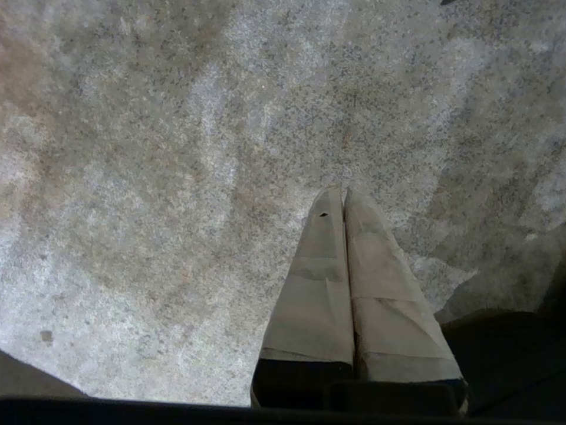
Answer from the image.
Of the surface at (267,16) and the surface at (150,389), which one is farther from the camera?
Answer: the surface at (150,389)
quick check: the surface at (147,294) or the surface at (475,190) closer to cam?
Answer: the surface at (475,190)
Camera-to-surface at (331,51) range?
Answer: 38.2 cm
